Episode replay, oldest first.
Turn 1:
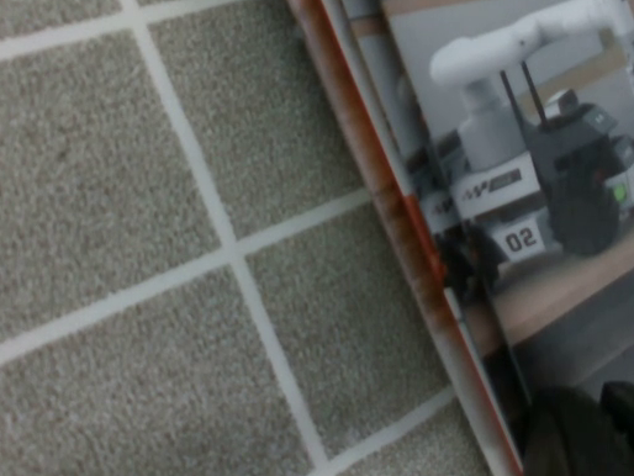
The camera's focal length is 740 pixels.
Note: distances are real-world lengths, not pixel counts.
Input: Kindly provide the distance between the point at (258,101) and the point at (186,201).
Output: ~0.022 meters.
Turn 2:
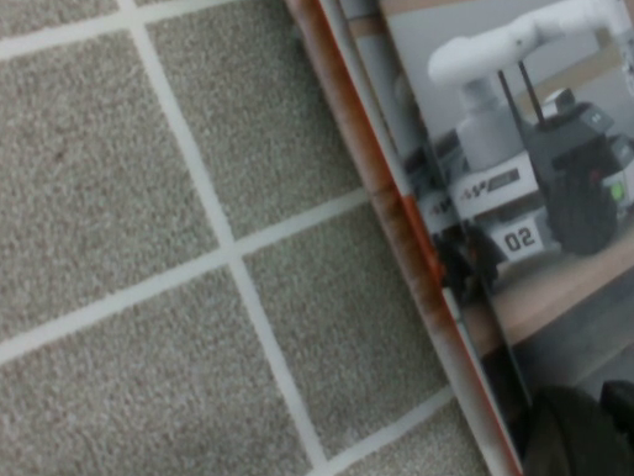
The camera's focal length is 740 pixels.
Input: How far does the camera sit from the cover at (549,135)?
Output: ~0.132 meters.
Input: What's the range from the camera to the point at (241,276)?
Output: ~0.120 meters.
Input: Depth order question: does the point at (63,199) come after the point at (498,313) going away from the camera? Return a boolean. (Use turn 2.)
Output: False
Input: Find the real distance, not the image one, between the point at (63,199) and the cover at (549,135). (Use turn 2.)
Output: ~0.082 meters.
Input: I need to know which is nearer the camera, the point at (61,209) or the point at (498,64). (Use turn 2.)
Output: The point at (61,209).
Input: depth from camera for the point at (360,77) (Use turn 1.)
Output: ~0.127 meters.
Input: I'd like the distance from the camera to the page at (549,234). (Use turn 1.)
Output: ~0.132 meters.
